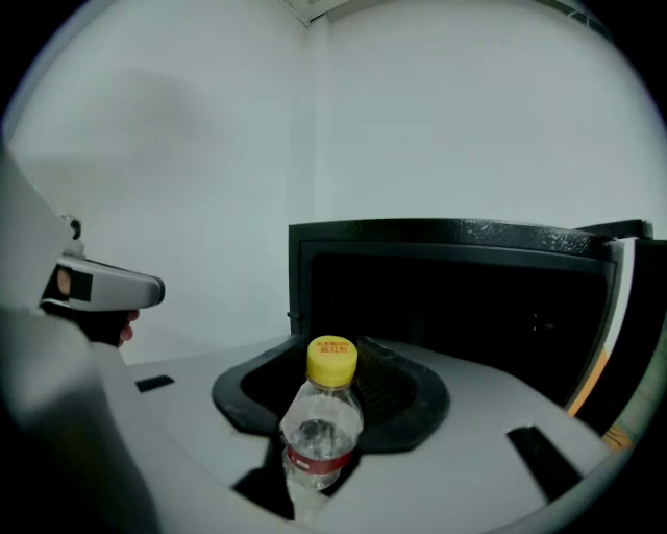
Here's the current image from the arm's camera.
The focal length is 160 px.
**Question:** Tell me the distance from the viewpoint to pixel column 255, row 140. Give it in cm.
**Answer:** about 44.1 centimeters

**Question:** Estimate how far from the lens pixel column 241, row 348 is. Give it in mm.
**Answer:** about 440 millimeters

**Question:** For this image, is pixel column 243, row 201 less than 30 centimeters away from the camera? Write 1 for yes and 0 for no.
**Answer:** 0

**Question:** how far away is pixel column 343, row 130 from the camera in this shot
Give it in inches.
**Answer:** about 19.1 inches

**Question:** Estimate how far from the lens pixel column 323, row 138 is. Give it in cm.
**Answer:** about 50.7 centimeters

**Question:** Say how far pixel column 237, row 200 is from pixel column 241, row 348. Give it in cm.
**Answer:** about 48.1 centimeters

